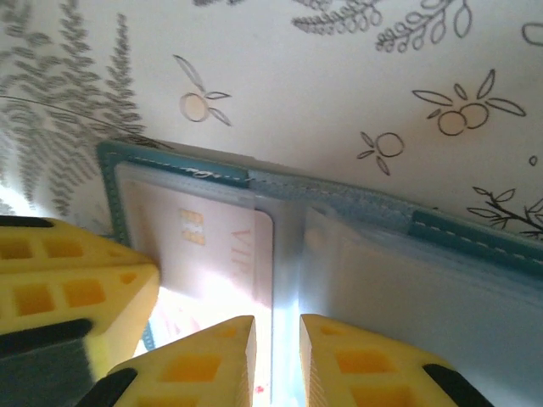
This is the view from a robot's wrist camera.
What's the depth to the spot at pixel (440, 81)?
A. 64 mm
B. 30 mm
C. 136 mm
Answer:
A. 64 mm
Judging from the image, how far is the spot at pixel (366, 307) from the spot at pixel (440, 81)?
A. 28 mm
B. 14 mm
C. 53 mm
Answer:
C. 53 mm
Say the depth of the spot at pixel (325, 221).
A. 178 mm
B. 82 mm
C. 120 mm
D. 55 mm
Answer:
B. 82 mm
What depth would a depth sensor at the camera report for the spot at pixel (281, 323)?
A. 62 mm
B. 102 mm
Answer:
B. 102 mm
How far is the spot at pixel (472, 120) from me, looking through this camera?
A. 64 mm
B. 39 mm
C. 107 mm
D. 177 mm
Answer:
A. 64 mm
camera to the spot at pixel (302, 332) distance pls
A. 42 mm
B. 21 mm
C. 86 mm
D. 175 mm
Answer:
C. 86 mm
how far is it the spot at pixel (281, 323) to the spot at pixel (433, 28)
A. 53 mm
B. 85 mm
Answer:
B. 85 mm
